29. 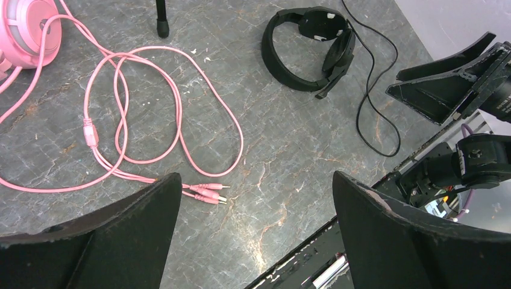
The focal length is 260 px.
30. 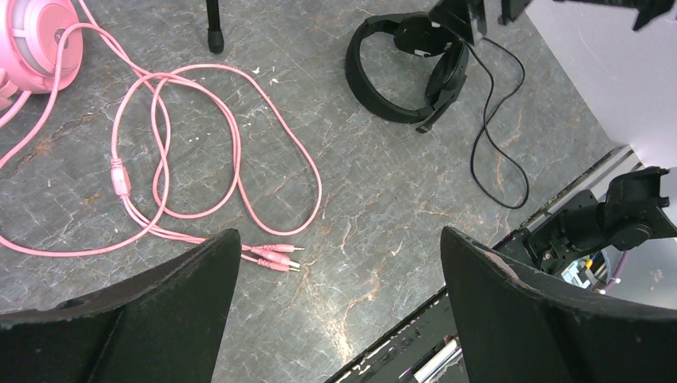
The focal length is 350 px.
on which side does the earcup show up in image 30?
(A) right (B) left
(B) left
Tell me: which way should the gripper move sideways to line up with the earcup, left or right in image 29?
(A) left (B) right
(A) left
